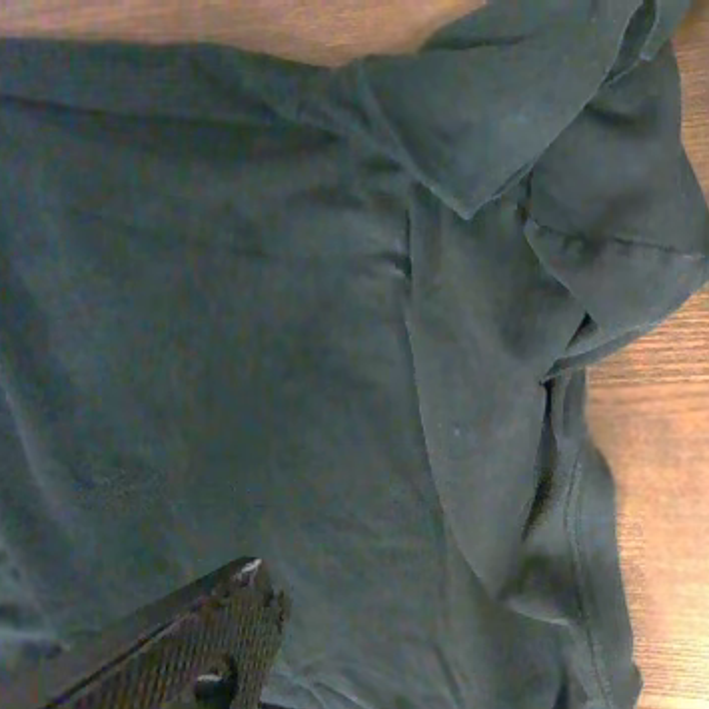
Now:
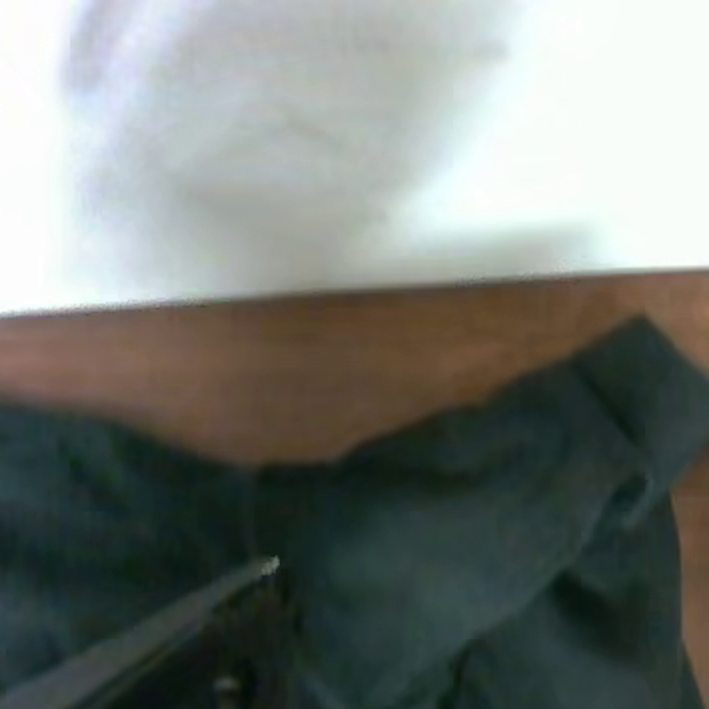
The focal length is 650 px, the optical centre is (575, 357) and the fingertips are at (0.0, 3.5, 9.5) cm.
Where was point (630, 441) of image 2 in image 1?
out of view
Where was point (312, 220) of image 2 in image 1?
out of view
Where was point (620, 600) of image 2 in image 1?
[636, 114]
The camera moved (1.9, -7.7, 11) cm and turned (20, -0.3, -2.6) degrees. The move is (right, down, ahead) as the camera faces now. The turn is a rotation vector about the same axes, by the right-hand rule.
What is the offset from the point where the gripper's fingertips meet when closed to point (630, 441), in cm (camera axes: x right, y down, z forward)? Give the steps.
Match in image 1: out of view, so can't triangulate
Depth by eye ≈ 20.3 cm
Right of the camera = (x - centre x) × depth / focal length = (630 - 575) × 20.3 / 650 = 1.7 cm
Down from the camera = (y - centre y) × depth / focal length = (441 - 357) × 20.3 / 650 = 2.6 cm
Offset = (right, down, depth) - fingertips = (1.7, 2.6, 20.3) - (0.0, 3.5, 9.5) = (1.7, -0.9, 10.8) cm
Would closing now pinch that exact spot? no
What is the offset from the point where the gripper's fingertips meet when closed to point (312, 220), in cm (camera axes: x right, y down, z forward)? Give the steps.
Match in image 1: out of view, so can't triangulate
Depth by eye ≈ 21.1 cm
Right of the camera = (x - centre x) × depth / focal length = (312 - 575) × 21.1 / 650 = -8.5 cm
Down from the camera = (y - centre y) × depth / focal length = (220 - 357) × 21.1 / 650 = -4.4 cm
Offset = (right, down, depth) - fingertips = (-8.5, -4.4, 21.1) - (0.0, 3.5, 9.5) = (-8.5, -7.9, 11.6) cm
Would closing now pinch that exact spot? no
